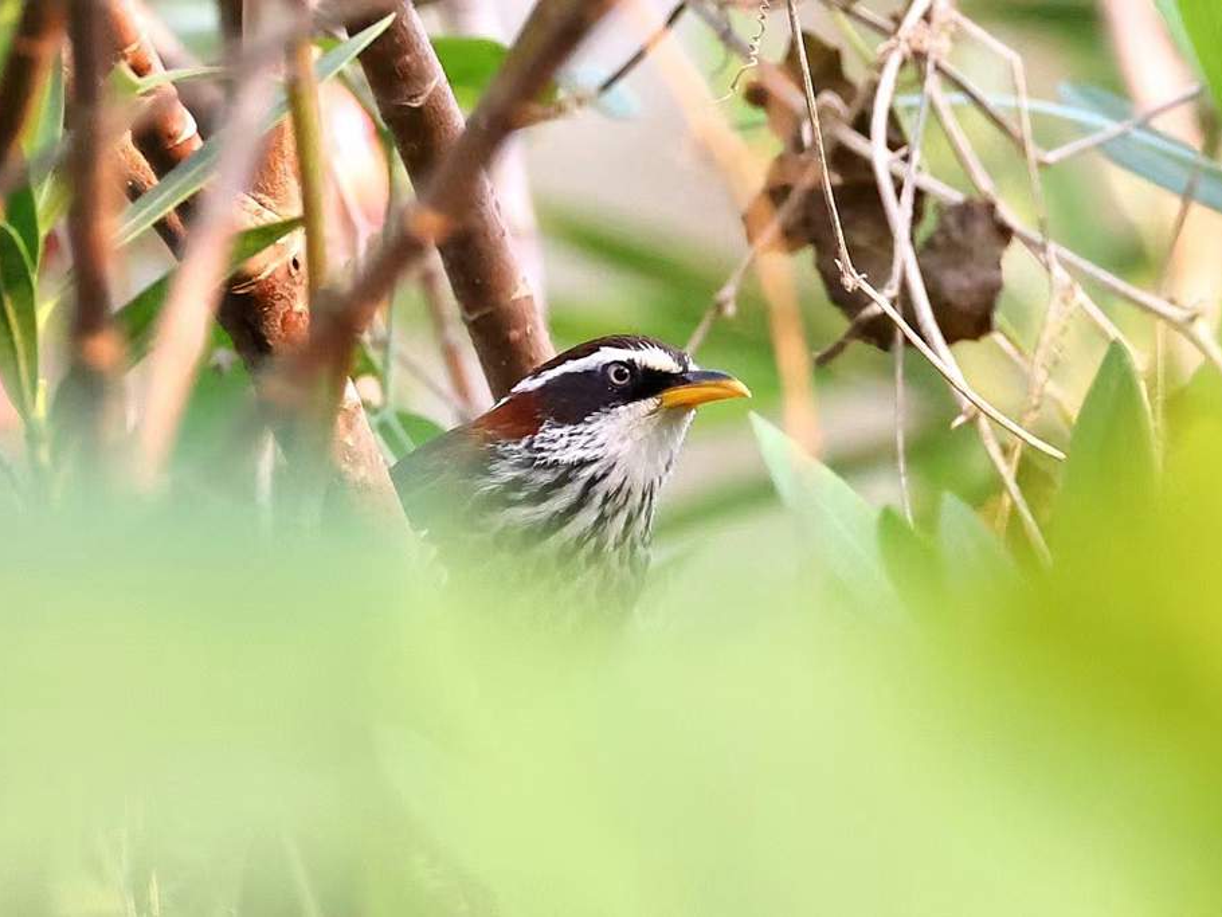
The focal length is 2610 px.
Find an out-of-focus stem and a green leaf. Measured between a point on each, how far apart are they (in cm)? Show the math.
Out-of-focus stem: at (309, 157), depth ≈ 45.8 cm
Green leaf: at (208, 155), depth ≈ 56.8 cm
Gap across the image ≈ 3.6 cm
Depth gap = 56.8 - 45.8 = 11.0 cm
Distance = sqrt(gap across the image^2 + depth gap^2) = sqrt(3.6^2 + 11.0^2) = 11.6 cm
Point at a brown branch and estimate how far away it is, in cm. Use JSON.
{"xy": [196, 281], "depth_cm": 43.6}
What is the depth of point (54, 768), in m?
0.340
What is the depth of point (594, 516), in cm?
84.1
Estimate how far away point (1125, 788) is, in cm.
33.4
